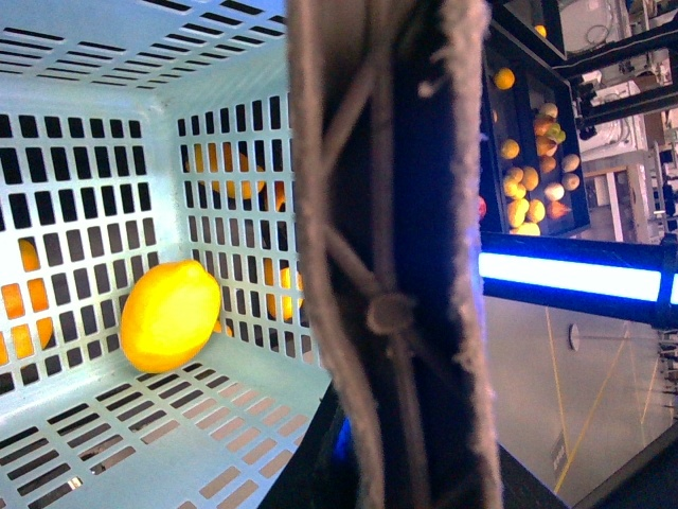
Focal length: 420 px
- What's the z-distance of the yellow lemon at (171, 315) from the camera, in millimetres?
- approx. 297 millimetres
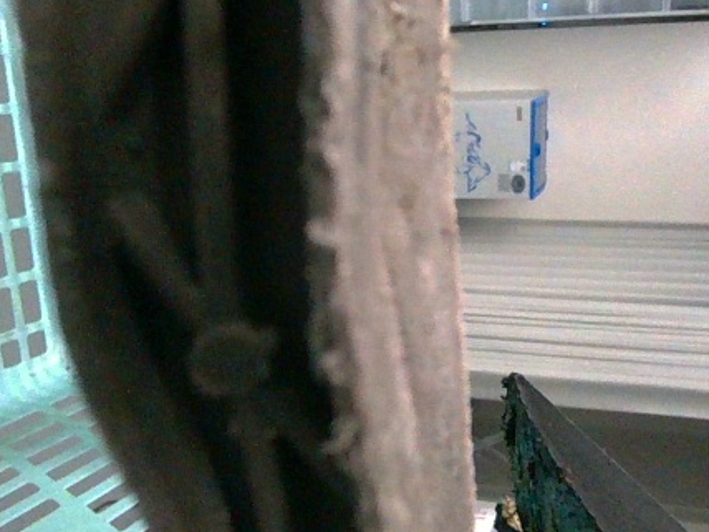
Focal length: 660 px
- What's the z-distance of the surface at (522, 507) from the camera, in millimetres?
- approx. 92 millimetres
